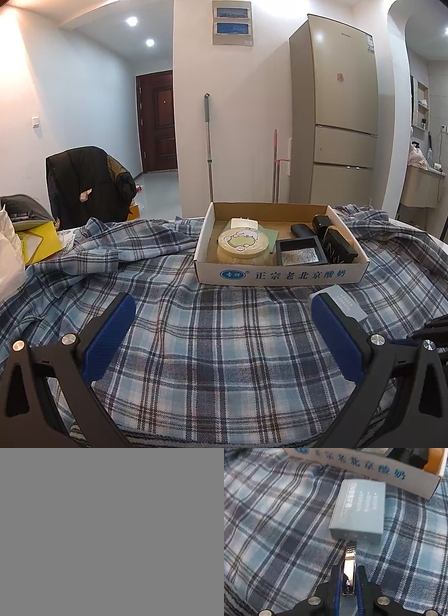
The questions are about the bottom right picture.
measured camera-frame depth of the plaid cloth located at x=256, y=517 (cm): 18.0
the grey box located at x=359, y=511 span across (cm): 4.7
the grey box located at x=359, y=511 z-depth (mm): 143
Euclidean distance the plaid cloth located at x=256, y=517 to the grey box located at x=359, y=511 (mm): 131
